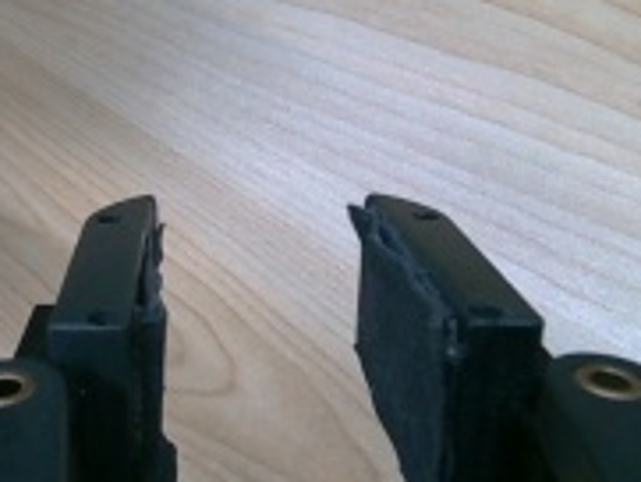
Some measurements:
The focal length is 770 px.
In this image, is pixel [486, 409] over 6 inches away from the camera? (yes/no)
no
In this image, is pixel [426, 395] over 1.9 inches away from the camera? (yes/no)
yes
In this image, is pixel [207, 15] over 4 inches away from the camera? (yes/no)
yes
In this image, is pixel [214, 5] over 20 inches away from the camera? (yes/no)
no
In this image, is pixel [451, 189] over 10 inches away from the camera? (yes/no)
no
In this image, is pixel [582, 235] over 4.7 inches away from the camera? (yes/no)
yes
